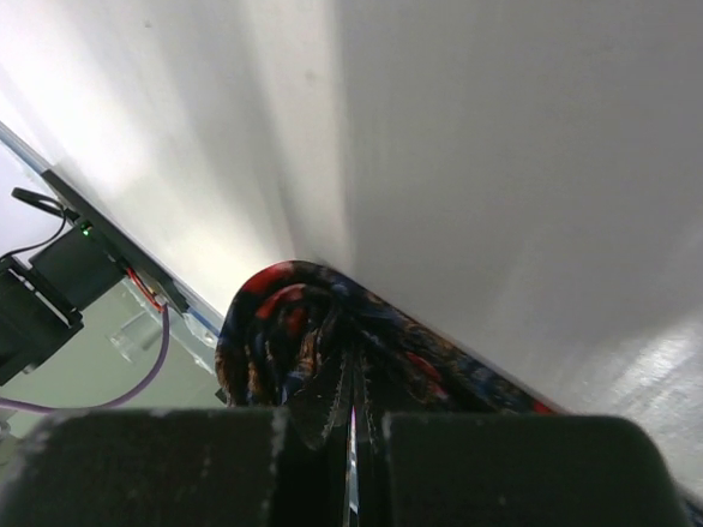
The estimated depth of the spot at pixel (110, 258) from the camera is 42.6 cm.
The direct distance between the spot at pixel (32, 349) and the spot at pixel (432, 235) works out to 40.0 cm.
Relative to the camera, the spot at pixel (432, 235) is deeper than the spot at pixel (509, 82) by 3.8 cm.
